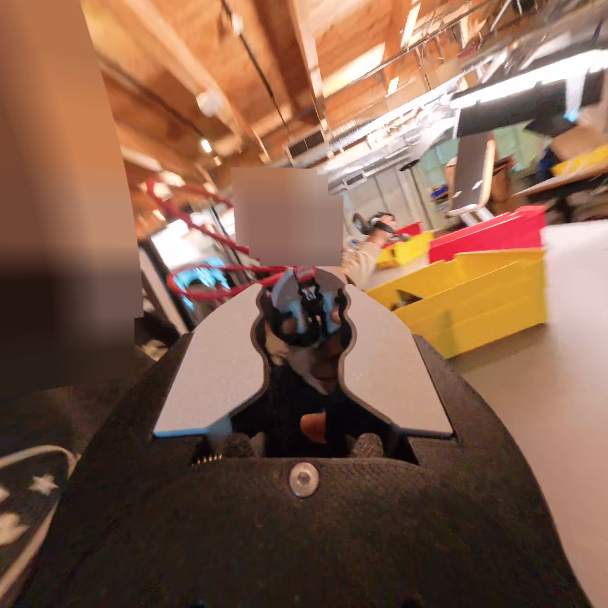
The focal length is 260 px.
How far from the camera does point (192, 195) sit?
14.058ft

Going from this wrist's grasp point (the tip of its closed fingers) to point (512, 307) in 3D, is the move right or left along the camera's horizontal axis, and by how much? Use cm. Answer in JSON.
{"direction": "right", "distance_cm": 29.8}

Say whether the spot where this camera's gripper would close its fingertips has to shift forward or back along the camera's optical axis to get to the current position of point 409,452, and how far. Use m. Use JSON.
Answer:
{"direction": "back", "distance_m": 0.085}

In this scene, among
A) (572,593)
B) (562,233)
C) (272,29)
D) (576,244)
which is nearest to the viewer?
(572,593)

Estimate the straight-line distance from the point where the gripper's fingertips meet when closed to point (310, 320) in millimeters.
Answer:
92

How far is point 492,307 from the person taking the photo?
1.186ft

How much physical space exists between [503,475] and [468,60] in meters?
5.76

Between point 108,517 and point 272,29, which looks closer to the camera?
point 108,517

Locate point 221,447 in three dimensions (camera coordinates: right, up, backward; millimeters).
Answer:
(-21, -37, -65)

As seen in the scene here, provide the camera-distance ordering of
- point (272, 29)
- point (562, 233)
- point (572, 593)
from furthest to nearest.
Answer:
point (272, 29)
point (562, 233)
point (572, 593)

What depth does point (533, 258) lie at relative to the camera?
36.0 cm

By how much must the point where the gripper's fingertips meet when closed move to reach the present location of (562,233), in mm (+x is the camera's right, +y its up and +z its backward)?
(722, 187, -567)

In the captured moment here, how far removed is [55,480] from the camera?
152mm

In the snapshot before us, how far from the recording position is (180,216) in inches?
9.79

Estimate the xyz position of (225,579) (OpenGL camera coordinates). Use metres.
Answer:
(-0.012, -0.042, -0.038)

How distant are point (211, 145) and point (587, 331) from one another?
506.0 cm

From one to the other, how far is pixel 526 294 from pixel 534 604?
429 mm

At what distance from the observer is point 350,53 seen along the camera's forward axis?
11.930 ft

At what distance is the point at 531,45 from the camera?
3.55 m

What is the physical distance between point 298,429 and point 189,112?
448.8 cm

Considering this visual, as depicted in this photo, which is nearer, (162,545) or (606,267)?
(162,545)

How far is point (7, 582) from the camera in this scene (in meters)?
0.12

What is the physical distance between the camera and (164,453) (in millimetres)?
58

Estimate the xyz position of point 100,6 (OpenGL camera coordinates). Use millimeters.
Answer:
(-1627, 2382, -2040)

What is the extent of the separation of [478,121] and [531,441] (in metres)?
0.81

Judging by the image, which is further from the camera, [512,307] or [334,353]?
[512,307]

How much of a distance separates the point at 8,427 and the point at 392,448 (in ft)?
0.72
